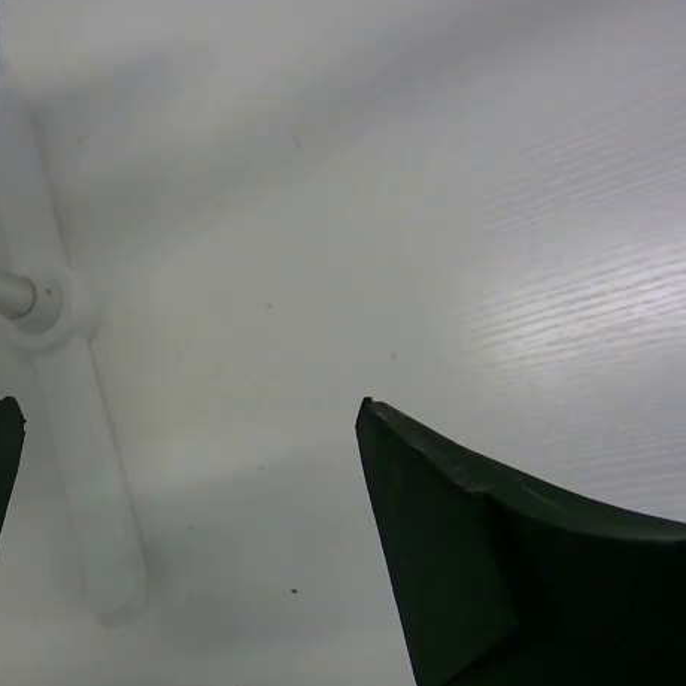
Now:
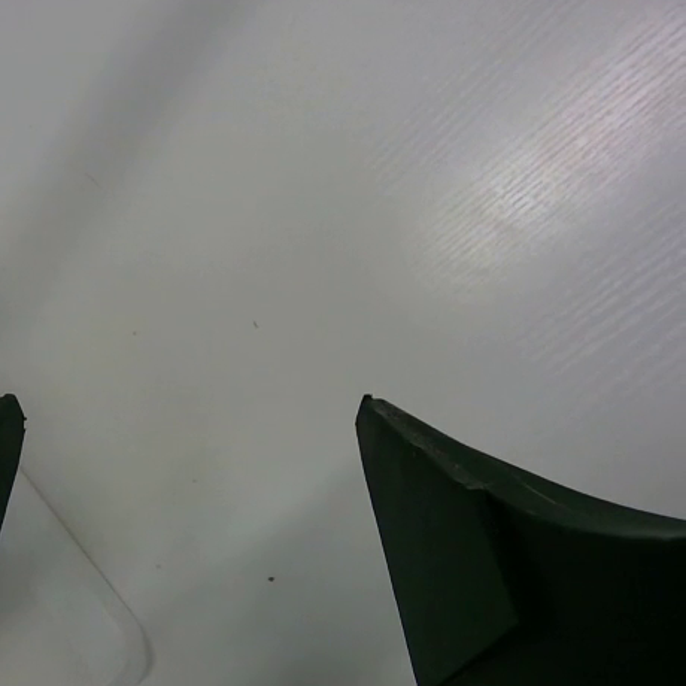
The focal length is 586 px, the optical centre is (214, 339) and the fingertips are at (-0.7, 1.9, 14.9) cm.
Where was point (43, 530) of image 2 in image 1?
[96, 439]
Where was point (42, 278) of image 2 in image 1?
[197, 212]
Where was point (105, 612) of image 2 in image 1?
[125, 540]
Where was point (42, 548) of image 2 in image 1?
[87, 451]
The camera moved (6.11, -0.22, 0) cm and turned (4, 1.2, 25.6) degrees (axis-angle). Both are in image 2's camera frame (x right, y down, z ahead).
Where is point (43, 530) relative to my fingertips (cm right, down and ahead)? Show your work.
Same point in image 1: (96, 439)
Lens distortion: small
Corrected for the turn = (96, 439) rotated by (-4, -1.2, -25.6) degrees = (147, 526)
Shift in x = 147 - 43 = 104 px
Pixels from centre = 147 - 214 = -67 px
Depth = (focal length × move right - pixels from centre × move ahead) / shift = (586 × 6.11 - (-67) × 0) / 104 = (3580.46 - 0) / 104 = 3580.46 / 104 = 34.4 cm
Right of the camera = (x - centre x) × depth / focal length = (43 - 214) × 34.4 / 586 = -10.0 cm
Down from the camera = (y - centre y) × depth / focal length = (530 - 339) × 34.4 / 586 = 11.2 cm
From the fingertips = (right, down, depth) - fingertips = (-10.0, 11.2, 34.4) - (-0.7, 1.9, 14.9) = (-9.3, 9.3, 19.5) cm
Is that point where the fingertips would close? no
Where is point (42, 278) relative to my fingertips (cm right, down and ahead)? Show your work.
Same point in image 1: (197, 212)
Lens distortion: small
Corrected for the turn = (197, 212) rotated by (-4, -1.2, -25.6) degrees = (142, 275)
Shift in x = 142 - 42 = 100 px
Pixels from centre = 142 - 214 = -72 px
Depth = (focal length × move right - pixels from centre × move ahead) / shift = (586 × 6.11 - (-72) × 0) / 100 = (3580.46 - 0) / 100 = 3580.46 / 100 = 35.8 cm
Right of the camera = (x - centre x) × depth / focal length = (42 - 214) × 35.8 / 586 = -10.5 cm
Down from the camera = (y - centre y) × depth / focal length = (278 - 339) × 35.8 / 586 = -3.7 cm
From the fingertips = (right, down, depth) - fingertips = (-10.5, -3.7, 35.8) - (-0.7, 1.9, 14.9) = (-9.8, -5.6, 20.9) cm
Is that point where the fingertips would close? no
